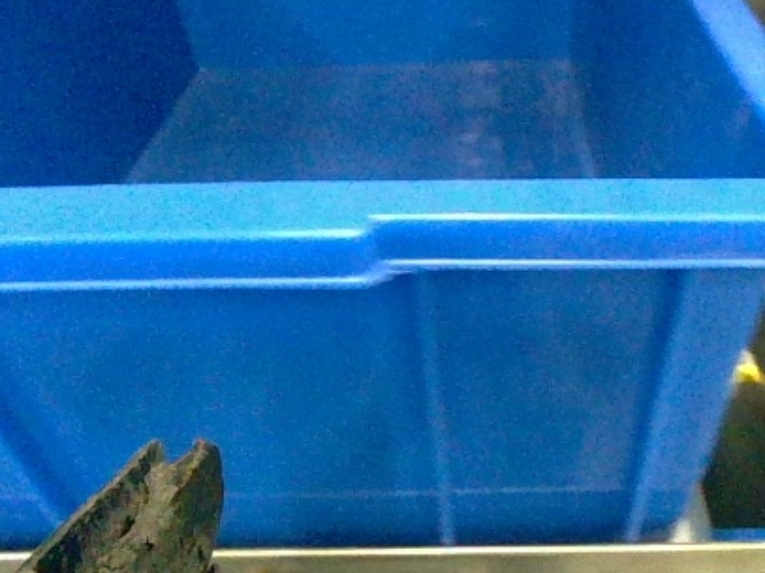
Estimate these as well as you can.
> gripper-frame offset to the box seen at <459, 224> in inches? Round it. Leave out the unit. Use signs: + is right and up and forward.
[-1, 0, 3]
